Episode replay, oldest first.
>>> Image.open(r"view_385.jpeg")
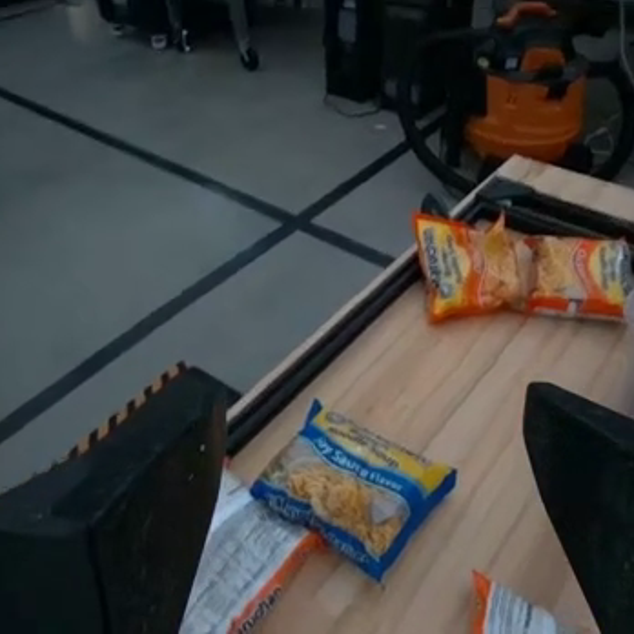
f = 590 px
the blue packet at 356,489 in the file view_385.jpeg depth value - 444 millimetres
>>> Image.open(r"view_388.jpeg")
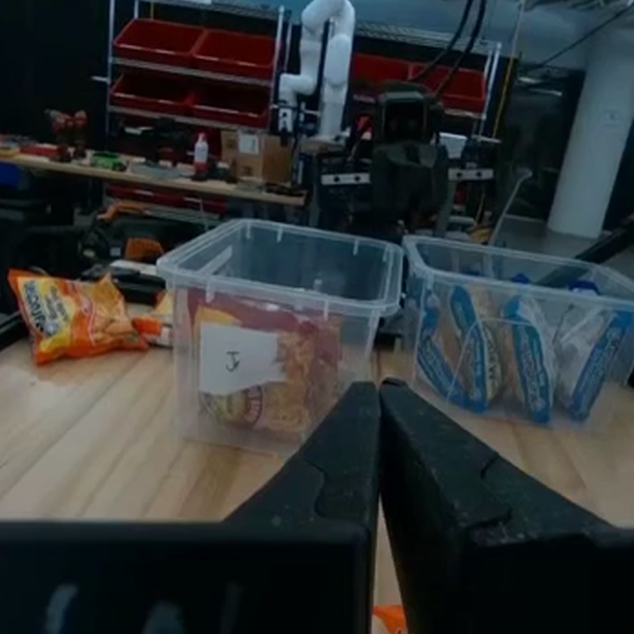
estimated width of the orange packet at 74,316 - 106 millimetres
